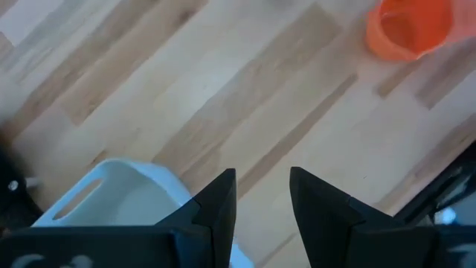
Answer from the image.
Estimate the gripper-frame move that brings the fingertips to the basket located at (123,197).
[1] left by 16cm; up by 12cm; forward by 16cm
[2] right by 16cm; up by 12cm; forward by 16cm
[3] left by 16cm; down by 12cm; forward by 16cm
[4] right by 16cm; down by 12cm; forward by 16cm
3
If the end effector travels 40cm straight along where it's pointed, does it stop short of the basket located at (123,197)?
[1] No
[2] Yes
1
